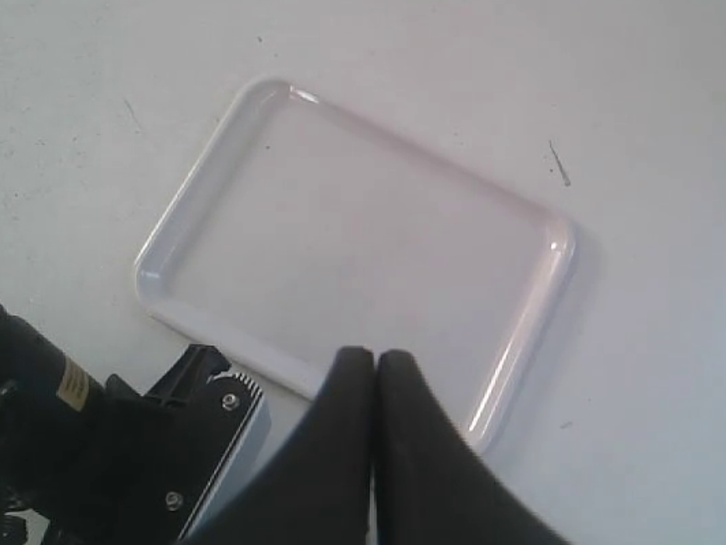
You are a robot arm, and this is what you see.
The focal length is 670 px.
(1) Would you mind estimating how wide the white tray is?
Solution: 10.8 inches
